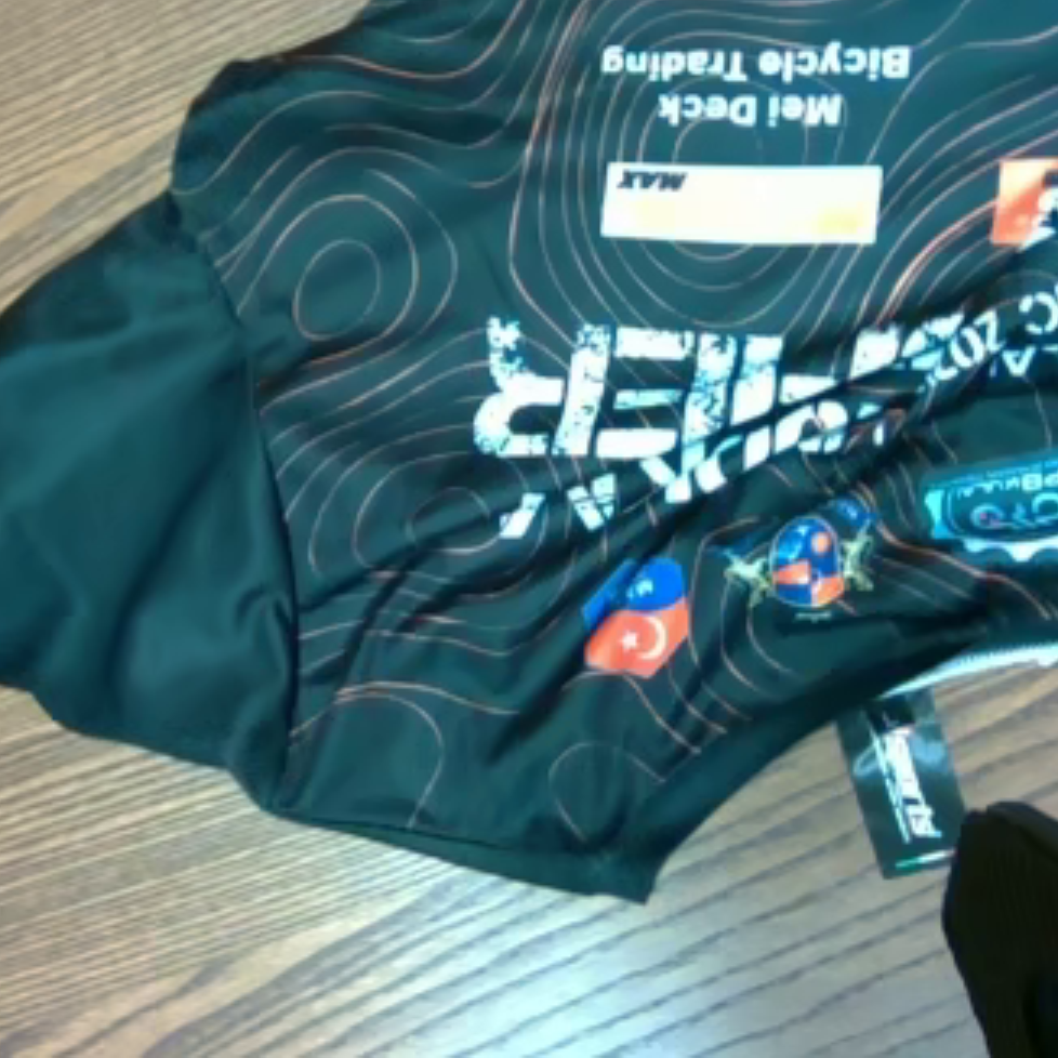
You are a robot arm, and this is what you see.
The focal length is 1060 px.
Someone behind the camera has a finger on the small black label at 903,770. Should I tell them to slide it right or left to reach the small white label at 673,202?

left

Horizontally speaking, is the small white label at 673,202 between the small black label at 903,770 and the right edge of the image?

no

